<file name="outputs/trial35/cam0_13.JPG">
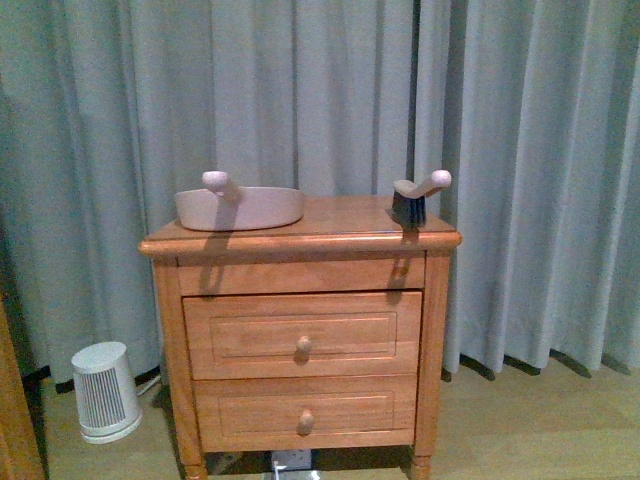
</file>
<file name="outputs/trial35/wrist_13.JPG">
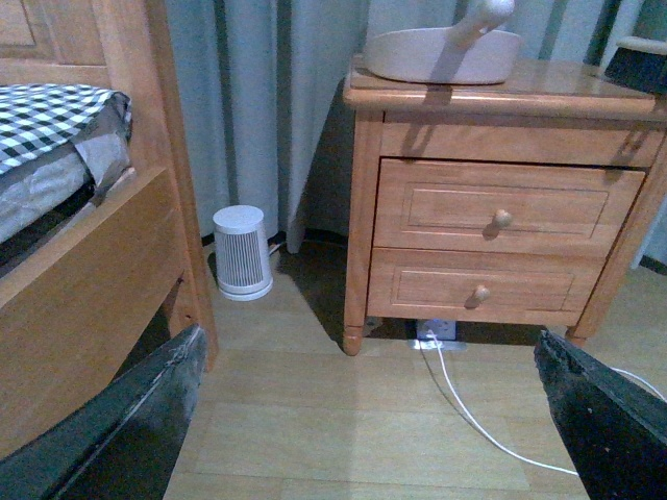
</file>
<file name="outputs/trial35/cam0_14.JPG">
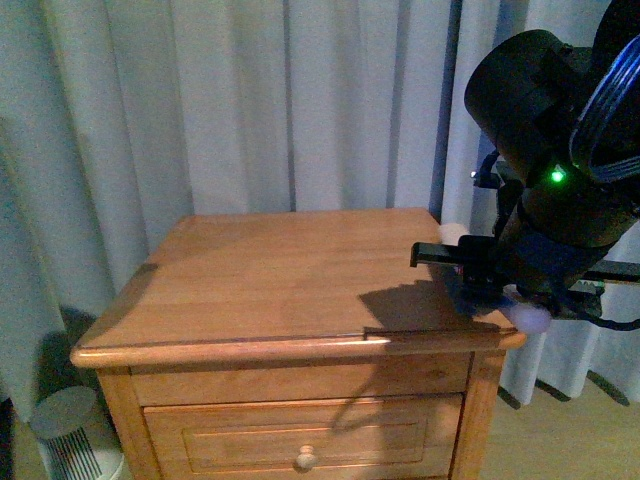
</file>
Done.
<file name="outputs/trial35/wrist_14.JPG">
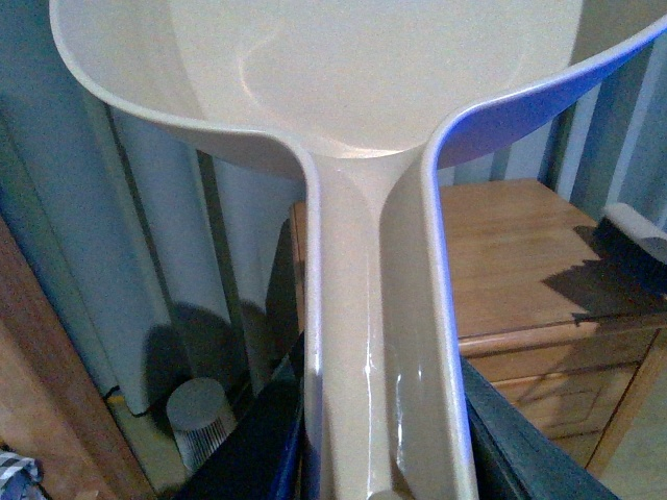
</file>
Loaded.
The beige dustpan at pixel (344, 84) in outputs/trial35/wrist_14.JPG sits 0.18 m from the camera.
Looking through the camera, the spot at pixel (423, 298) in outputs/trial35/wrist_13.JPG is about 0.74 m away.
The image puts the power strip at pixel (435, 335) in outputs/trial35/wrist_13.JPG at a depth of 0.86 m.
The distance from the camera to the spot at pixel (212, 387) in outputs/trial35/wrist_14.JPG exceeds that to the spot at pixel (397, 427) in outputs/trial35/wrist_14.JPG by 0.76 m.
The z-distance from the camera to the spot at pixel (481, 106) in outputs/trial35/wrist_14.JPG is 0.09 m.
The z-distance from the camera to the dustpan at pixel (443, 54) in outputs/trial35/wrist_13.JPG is 0.56 m.
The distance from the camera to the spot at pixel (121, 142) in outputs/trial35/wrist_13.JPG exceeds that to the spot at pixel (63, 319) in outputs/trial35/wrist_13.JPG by 0.13 m.
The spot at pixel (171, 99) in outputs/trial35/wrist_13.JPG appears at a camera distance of 0.54 m.
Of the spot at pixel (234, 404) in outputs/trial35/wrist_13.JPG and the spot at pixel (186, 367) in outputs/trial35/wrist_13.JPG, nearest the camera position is the spot at pixel (186, 367) in outputs/trial35/wrist_13.JPG.
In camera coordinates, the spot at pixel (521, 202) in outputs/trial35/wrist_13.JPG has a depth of 0.63 m.
